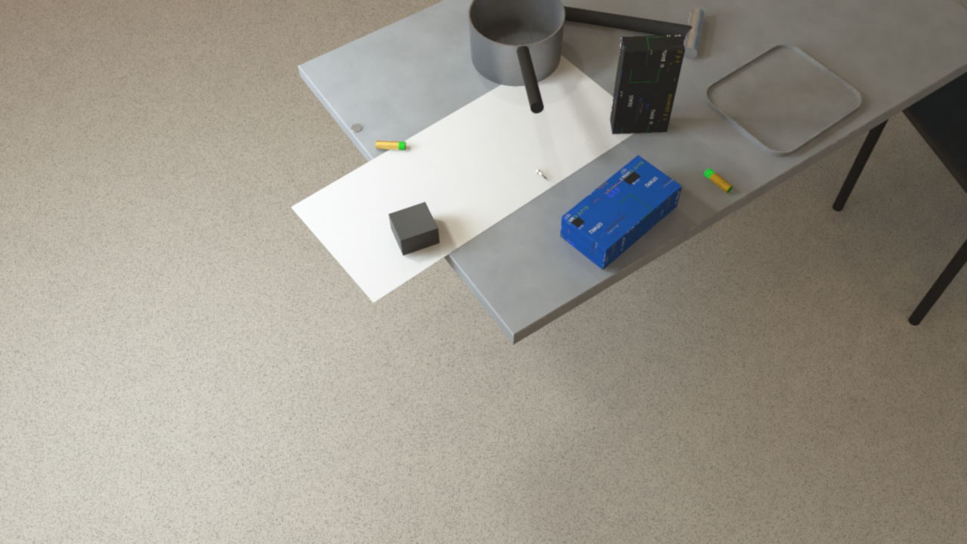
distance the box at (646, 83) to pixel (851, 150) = 1.4 metres
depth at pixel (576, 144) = 1.5 metres
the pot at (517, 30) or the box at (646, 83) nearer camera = the box
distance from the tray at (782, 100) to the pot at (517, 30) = 0.5 metres
